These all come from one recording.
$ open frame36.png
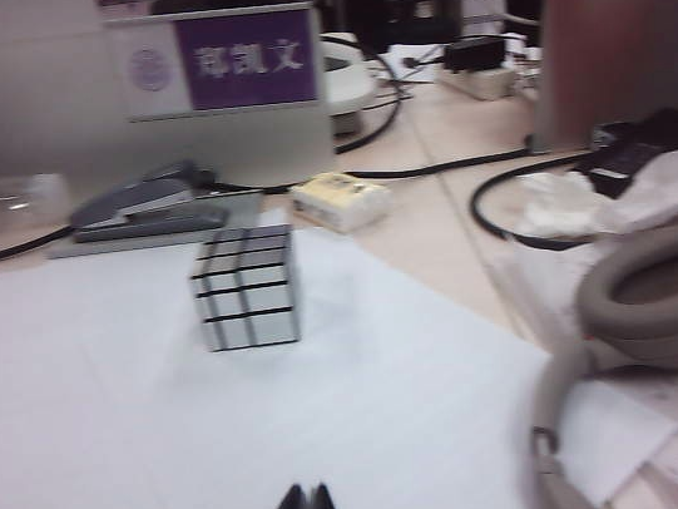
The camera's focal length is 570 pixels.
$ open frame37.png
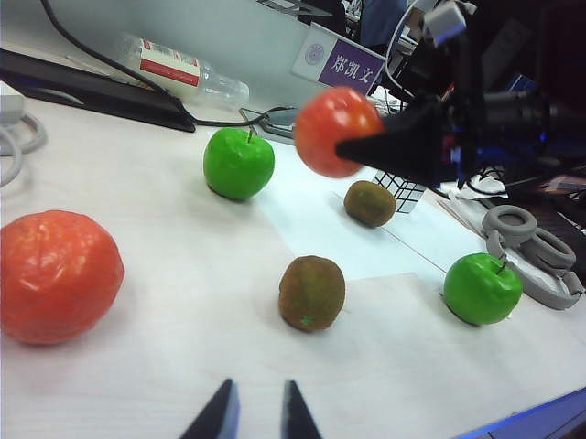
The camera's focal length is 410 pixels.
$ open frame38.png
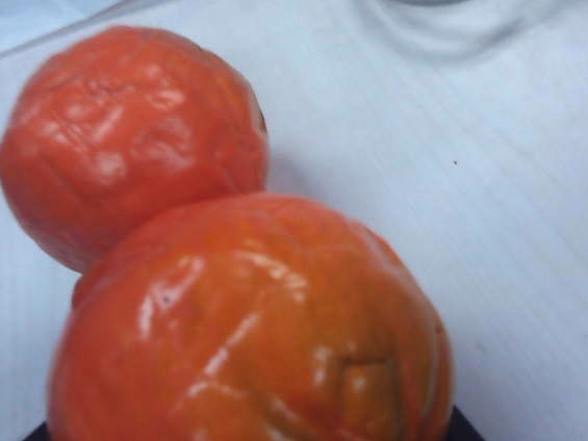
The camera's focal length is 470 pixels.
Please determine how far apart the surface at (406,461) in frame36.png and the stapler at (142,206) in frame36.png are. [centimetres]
About 34.9 cm
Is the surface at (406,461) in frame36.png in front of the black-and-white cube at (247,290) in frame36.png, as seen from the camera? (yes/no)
Yes
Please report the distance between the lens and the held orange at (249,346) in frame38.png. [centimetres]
About 6.9 cm
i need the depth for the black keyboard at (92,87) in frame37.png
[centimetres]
About 51.7 cm
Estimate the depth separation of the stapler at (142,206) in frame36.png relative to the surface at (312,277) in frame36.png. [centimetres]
About 8.2 cm
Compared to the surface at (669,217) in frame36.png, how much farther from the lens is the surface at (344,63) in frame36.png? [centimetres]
About 44.6 cm
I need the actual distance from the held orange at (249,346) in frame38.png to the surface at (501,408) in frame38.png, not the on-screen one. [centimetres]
About 10.4 cm
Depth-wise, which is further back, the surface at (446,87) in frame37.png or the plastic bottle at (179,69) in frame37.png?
The surface at (446,87) in frame37.png
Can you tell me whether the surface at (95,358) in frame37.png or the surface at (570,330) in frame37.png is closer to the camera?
The surface at (95,358) in frame37.png
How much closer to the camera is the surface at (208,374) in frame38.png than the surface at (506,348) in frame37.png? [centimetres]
42.3 cm
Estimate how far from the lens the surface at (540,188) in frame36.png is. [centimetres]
About 46.7 cm
